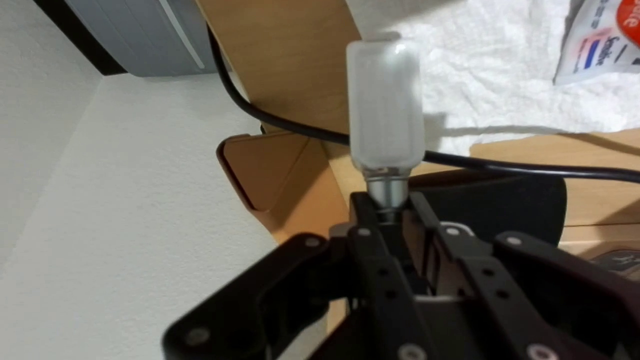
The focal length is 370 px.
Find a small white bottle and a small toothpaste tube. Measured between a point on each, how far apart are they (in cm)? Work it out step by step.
Small white bottle: at (386, 105), depth ≈ 15.1 cm
Small toothpaste tube: at (607, 40), depth ≈ 17.1 cm
Gap in the image plane ≈ 11.2 cm
Depth gap = 17.1 - 15.1 = 2.0 cm
Total distance = √(gap in the image plane² + depth gap²) = √(11.2² + 2.0²) = 11.4 cm
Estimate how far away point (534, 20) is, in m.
0.169
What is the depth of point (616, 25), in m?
0.160
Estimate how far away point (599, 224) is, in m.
0.344
